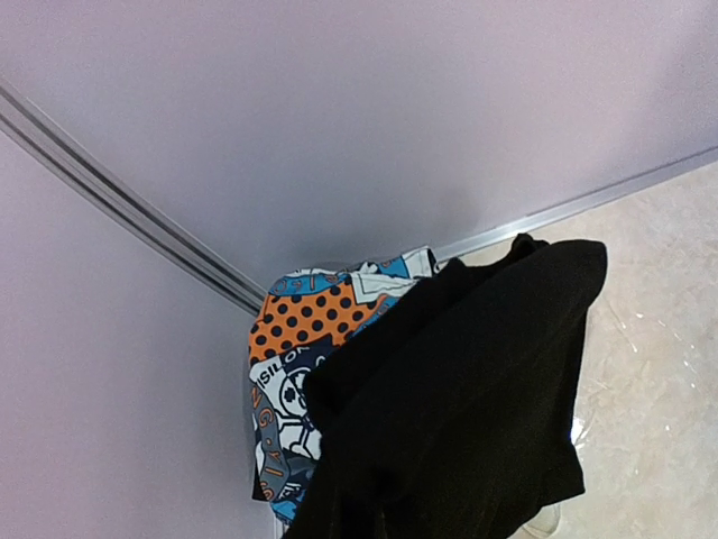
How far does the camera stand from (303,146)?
366 millimetres

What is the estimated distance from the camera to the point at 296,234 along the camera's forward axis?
473 mm

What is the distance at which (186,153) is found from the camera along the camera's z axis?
0.36 m

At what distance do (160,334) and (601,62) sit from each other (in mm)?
557

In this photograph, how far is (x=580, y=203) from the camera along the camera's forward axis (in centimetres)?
42.6

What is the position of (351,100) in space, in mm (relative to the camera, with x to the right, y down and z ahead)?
(-4, -148, 327)

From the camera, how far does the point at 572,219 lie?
42.2cm

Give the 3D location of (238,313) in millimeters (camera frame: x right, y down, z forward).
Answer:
(-175, 75, 546)

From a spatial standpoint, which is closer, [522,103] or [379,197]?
[522,103]

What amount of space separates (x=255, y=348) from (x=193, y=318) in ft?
0.40

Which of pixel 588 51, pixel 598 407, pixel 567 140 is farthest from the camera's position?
pixel 567 140

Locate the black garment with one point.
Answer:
[471, 393]

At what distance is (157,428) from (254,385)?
0.12 metres

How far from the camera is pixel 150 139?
33.8 centimetres

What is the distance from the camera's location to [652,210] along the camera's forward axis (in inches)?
14.56

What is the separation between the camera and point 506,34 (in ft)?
0.89

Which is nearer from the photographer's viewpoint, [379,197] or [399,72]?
[399,72]

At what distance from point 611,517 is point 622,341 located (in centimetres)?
17.8
